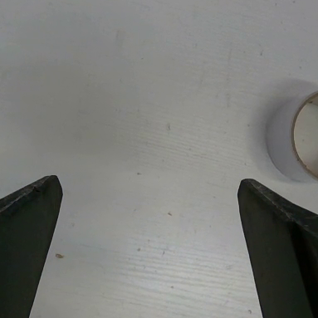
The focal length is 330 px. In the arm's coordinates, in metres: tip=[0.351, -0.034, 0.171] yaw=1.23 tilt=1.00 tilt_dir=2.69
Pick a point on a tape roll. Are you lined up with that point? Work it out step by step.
Tape roll: pixel (281, 139)
Where the gripper would land, going straight down: (127, 183)
Error right in the image ≈ 0.137 m
Error up in the image ≈ 0.041 m
Image right, in the arm's axes = (cos(yaw), sin(yaw)) = (cos(1.23), sin(1.23)) = (0.334, 0.942)
Image up, in the arm's axes = (-sin(yaw), cos(yaw)) = (-0.942, 0.334)
Move = error right × image right + error up × image up = 0.137 × (0.334, 0.942) + 0.041 × (-0.942, 0.334) = (0.007, 0.143) m
New position = tip + move = (0.351, -0.034) + (0.007, 0.143) = (0.358, 0.109) m
Distance to move = √(0.007² + 0.143²) = 0.143 m
Lined up (within 0.02 m)? 0.143 ≥ 0.02, so no
